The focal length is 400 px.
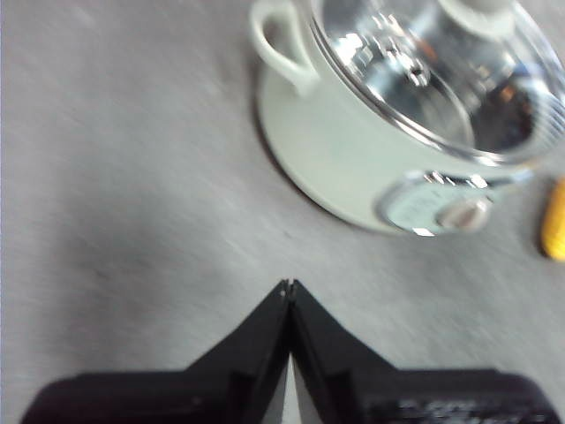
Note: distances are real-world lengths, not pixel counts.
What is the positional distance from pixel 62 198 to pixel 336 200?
0.689 feet

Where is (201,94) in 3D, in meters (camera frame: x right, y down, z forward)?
(-0.085, -0.115, 0.391)

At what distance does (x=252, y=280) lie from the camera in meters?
0.32

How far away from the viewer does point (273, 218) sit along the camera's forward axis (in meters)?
0.35

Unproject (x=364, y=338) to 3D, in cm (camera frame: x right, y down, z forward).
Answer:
(6.1, 10.3, 32.8)

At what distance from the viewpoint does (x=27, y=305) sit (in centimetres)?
26.4

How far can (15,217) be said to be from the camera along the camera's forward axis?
28.6cm

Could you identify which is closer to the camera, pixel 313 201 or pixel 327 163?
pixel 327 163

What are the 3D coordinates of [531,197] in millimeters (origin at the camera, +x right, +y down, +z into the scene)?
(286, -18, 477)

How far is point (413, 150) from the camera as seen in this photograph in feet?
0.84

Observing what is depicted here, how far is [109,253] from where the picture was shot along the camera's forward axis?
11.59 inches

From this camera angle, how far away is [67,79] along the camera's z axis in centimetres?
35.0

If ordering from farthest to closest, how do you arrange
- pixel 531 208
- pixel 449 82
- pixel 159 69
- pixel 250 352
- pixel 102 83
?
1. pixel 531 208
2. pixel 449 82
3. pixel 159 69
4. pixel 102 83
5. pixel 250 352

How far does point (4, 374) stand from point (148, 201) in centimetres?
14.7

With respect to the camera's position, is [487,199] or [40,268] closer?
[40,268]

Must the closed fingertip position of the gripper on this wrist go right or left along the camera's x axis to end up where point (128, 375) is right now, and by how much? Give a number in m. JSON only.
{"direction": "left", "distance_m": 0.023}

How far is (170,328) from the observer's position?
0.934ft

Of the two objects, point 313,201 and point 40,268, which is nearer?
point 40,268

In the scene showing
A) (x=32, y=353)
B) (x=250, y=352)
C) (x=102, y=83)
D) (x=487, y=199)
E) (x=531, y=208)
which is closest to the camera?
(x=250, y=352)

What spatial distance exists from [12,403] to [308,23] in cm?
30.3

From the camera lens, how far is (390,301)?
352mm

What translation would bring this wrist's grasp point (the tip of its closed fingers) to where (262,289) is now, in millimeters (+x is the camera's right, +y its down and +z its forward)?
(-21, 34, 187)

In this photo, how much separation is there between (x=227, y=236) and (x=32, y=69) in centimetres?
22.2

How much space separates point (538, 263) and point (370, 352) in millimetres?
425

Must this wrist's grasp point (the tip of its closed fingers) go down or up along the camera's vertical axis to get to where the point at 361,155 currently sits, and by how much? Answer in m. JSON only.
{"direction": "up", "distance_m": 0.067}

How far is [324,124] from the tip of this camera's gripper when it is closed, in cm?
18.1

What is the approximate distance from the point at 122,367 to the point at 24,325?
0.07m
